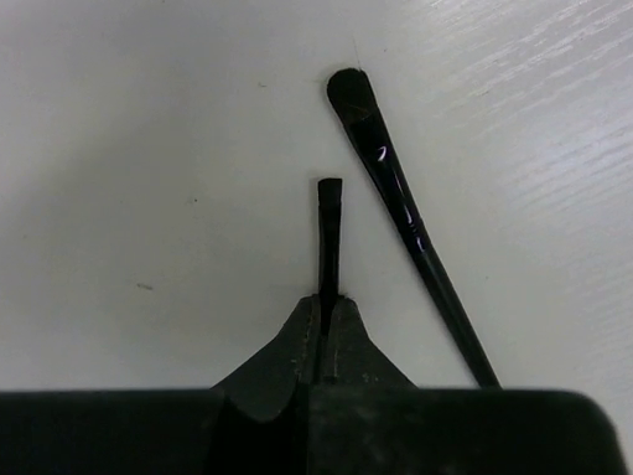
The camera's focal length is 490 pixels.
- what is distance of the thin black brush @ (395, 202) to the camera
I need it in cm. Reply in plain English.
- The depth of the thin black brush @ (395, 202) is 13.0 cm.
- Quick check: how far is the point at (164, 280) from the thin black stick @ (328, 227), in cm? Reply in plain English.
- The distance from the point at (164, 280) to the thin black stick @ (328, 227) is 5.3 cm.
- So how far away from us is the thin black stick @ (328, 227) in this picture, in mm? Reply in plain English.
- The thin black stick @ (328, 227) has a depth from the camera of 136 mm.
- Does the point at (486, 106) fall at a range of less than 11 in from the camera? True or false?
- true
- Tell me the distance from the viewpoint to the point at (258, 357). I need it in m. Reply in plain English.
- Looking through the camera, the point at (258, 357) is about 0.095 m away.
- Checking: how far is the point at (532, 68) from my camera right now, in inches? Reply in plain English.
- From the viewpoint of this photo, the point at (532, 68) is 4.5 in away.
